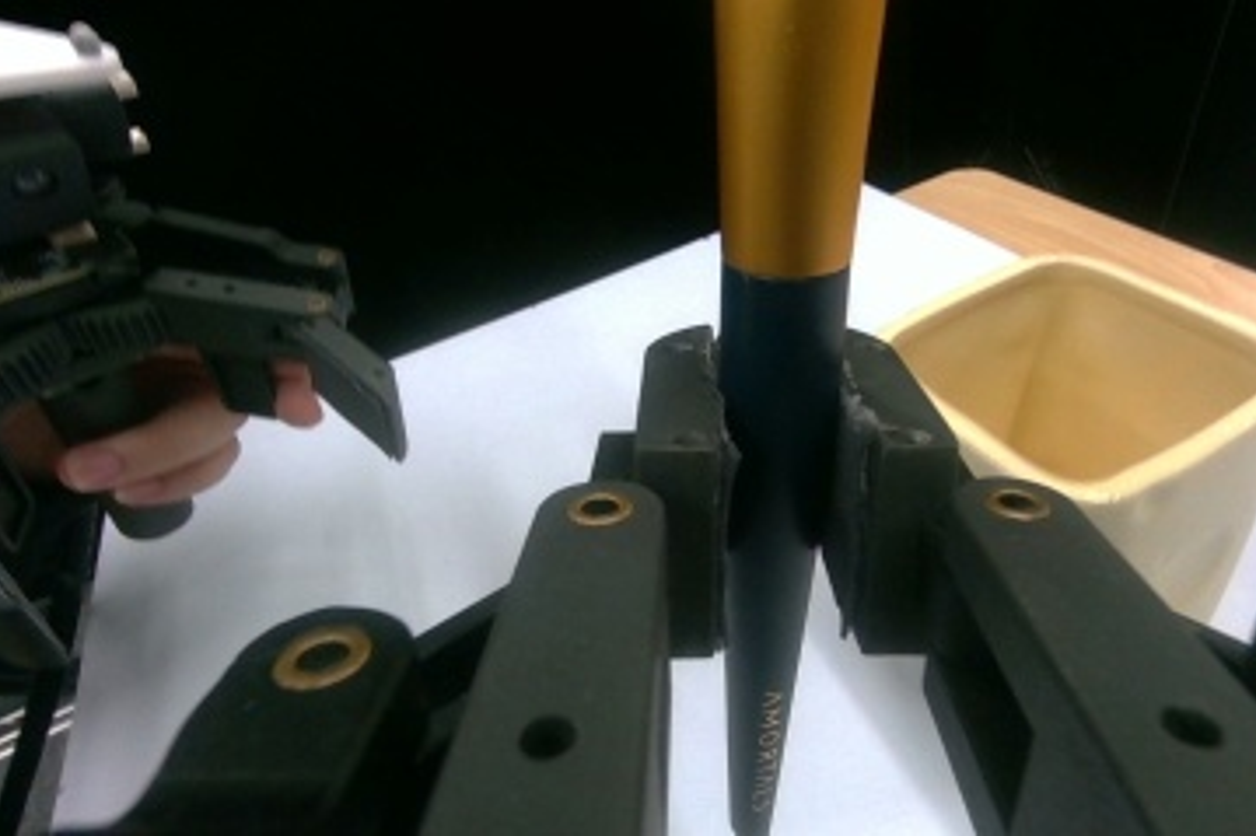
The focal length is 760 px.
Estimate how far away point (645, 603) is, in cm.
6.0
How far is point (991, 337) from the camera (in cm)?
23.4
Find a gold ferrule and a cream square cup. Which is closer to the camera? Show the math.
Gold ferrule: pixel (795, 40), depth ≈ 6.7 cm
Cream square cup: pixel (1114, 393), depth ≈ 23.0 cm
Compare the depths: 6.7 < 23.0
Closer to the camera: gold ferrule
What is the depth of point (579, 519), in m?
0.071
